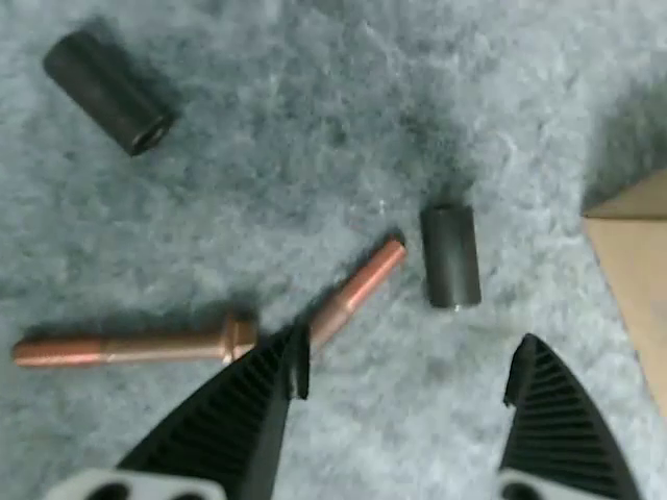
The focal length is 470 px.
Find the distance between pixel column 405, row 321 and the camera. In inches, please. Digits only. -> 6.7
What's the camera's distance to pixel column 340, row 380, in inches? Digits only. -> 6.6
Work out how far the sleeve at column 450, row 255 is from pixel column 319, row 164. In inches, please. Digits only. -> 2.1
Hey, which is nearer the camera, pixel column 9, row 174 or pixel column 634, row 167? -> pixel column 9, row 174
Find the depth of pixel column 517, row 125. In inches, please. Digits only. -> 6.8
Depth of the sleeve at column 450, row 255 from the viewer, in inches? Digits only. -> 6.2
